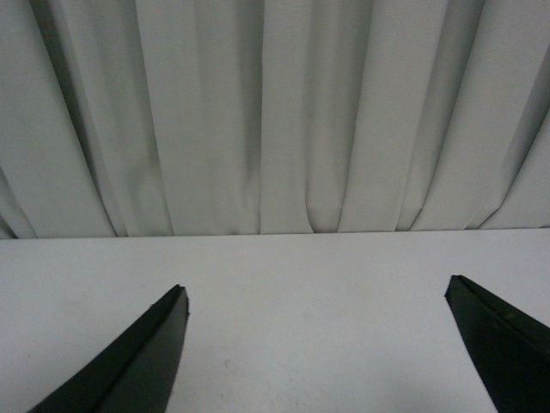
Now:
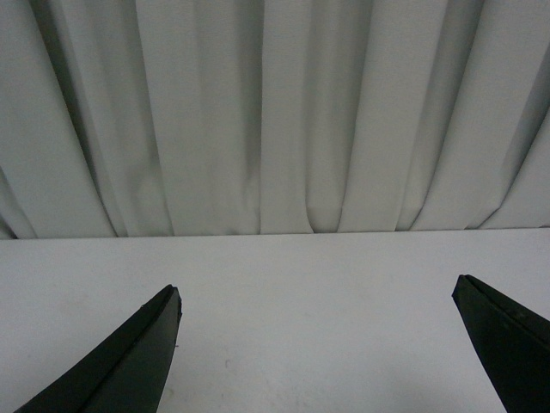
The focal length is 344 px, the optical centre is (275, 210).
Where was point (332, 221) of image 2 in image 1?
[332, 221]
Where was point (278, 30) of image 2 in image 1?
[279, 30]
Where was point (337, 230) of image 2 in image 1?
[337, 230]
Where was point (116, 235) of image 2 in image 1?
[116, 235]
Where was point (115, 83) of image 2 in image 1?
[115, 83]
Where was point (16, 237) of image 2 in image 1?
[16, 236]
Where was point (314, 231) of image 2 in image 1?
[314, 231]
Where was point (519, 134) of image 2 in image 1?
[519, 135]
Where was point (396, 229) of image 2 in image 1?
[396, 229]
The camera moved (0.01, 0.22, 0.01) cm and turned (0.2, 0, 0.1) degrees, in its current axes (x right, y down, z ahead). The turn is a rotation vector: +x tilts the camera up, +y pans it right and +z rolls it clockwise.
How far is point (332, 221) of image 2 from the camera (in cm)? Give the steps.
Same point in image 1: (332, 221)
Lens distortion: small
Corrected for the turn = (332, 221) rotated by (-0.2, 0, -0.1) degrees = (332, 222)
Disparity in y = 222 - 221 = 1 px, too small to triangulate
Depth ~ 55.2 cm
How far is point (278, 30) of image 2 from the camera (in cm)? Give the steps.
Same point in image 1: (279, 30)
Lens distortion: small
Corrected for the turn = (279, 30) rotated by (-0.2, 0, -0.1) degrees = (279, 32)
Disparity in y = 32 - 30 = 2 px, too small to triangulate
Depth ~ 36.1 cm
